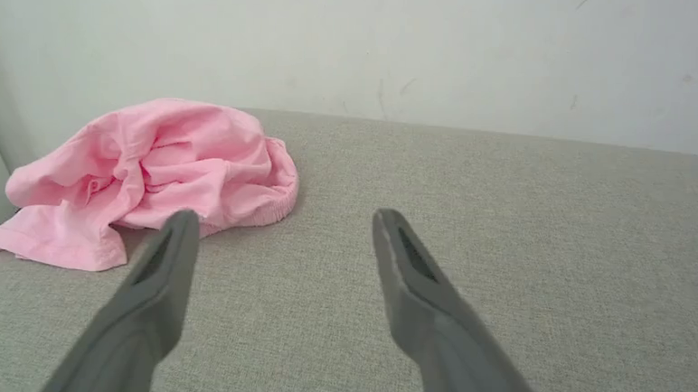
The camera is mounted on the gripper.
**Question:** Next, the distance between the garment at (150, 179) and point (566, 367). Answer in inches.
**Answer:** Approximately 11.4 in.

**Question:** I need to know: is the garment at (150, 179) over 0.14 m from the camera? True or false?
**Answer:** True.

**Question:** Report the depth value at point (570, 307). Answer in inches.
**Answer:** 11.3 in from the camera.

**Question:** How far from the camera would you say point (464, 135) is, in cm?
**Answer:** Looks like 48.3 cm.

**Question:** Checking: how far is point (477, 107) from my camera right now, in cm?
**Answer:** Somewhere near 65.8 cm.

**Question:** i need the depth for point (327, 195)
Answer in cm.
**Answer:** Maybe 37.2 cm.

